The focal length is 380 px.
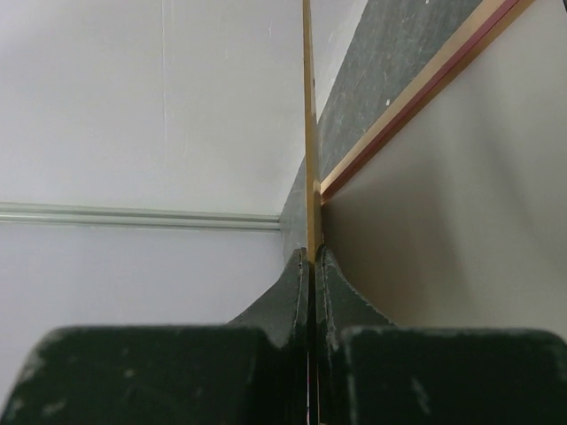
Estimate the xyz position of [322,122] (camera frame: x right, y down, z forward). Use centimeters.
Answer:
(6.3, -13.9, 59.1)

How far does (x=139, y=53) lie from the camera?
1.763 ft

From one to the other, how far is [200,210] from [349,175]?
1.588 feet

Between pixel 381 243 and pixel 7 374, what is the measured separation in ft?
2.124

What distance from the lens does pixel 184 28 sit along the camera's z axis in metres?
0.510

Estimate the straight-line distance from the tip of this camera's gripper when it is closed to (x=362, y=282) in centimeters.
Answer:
29.4

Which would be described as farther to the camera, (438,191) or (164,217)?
(164,217)

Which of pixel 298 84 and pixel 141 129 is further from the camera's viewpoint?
pixel 141 129

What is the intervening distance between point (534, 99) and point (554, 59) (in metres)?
0.023

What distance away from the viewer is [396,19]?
38.0cm

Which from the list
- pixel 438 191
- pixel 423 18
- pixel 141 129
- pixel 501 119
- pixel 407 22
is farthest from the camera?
pixel 141 129

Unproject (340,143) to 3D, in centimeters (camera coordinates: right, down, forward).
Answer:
(7.9, -9.3, 51.5)

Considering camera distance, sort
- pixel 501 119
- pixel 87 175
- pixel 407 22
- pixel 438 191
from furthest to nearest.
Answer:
pixel 87 175
pixel 407 22
pixel 438 191
pixel 501 119

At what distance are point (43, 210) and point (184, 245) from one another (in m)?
0.278

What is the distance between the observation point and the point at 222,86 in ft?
1.929

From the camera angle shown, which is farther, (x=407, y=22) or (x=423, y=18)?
(x=407, y=22)

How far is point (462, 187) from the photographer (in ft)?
0.892

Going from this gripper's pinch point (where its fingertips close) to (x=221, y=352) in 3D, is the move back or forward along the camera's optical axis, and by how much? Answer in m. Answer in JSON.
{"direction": "back", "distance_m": 0.116}

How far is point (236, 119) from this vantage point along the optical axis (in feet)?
2.112

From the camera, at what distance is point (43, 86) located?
22.63 inches

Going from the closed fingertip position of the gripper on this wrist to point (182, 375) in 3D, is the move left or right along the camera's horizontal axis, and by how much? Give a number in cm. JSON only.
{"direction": "left", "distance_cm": 2.0}

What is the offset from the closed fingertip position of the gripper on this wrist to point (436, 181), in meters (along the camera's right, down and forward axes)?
(0.112, -0.042, 0.152)

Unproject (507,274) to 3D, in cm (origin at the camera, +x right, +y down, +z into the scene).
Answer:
(14.0, 3.9, 22.7)

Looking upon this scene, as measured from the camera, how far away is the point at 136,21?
0.499 m

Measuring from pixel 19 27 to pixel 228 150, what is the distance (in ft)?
1.068

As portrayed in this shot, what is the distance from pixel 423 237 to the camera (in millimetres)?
315

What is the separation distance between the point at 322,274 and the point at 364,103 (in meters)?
0.375
